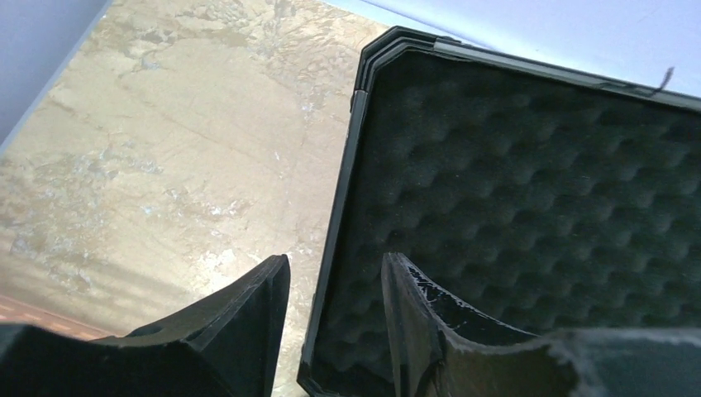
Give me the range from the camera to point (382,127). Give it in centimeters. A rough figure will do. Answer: ~17 centimeters
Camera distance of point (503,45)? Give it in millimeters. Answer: ~368 millimeters
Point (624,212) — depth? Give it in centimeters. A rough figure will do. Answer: ~18 centimeters
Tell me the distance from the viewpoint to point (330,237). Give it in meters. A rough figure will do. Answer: ~0.19 meters
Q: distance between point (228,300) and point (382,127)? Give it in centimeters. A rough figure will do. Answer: ~11 centimeters
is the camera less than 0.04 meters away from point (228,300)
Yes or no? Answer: no
